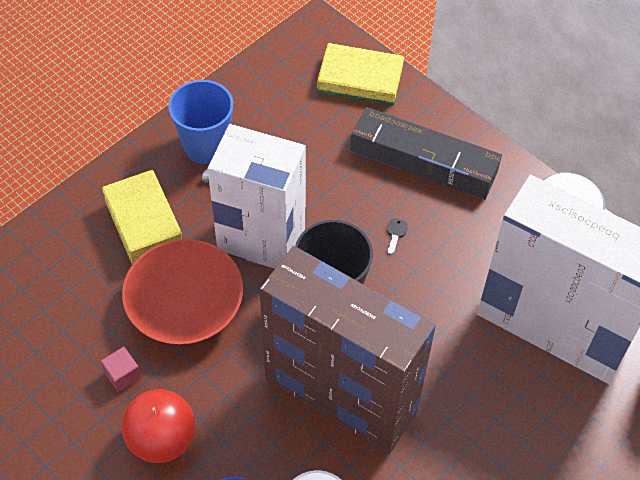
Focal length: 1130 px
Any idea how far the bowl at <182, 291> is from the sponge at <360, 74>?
approximately 37 cm
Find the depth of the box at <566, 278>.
approximately 113 cm
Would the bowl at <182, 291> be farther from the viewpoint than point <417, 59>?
nope
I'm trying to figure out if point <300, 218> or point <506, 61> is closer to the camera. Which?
point <300, 218>
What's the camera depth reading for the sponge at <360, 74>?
approximately 143 cm
